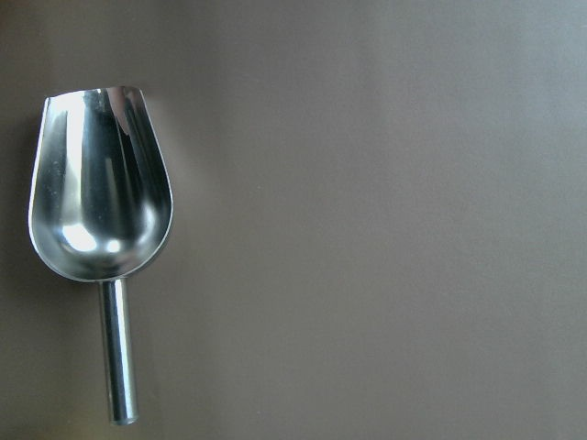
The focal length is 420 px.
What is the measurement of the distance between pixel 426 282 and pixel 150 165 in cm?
23.2

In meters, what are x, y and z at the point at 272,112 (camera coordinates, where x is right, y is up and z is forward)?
(-0.017, 0.084, 0.334)

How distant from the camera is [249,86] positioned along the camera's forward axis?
1.091 feet

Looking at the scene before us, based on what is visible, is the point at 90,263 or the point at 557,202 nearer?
the point at 90,263

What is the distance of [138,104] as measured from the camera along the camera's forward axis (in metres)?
0.31

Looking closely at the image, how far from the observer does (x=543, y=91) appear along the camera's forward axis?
1.134 feet

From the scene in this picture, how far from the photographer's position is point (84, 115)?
309 mm

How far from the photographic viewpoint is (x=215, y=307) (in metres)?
0.33

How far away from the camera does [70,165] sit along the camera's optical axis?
305 mm

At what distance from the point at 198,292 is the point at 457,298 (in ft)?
0.68

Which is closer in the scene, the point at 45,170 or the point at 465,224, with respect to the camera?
the point at 45,170

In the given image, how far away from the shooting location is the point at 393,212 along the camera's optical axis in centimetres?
34.0

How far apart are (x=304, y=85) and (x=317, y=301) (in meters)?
0.17

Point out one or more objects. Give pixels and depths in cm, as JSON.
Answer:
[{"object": "metal scoop", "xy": [99, 192], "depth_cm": 30.9}]

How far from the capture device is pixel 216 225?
33.3 cm

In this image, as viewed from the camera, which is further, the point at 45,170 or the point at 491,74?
the point at 491,74

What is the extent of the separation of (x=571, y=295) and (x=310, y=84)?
0.28 meters

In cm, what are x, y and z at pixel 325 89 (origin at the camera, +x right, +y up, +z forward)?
(2.4, 10.2, 33.6)
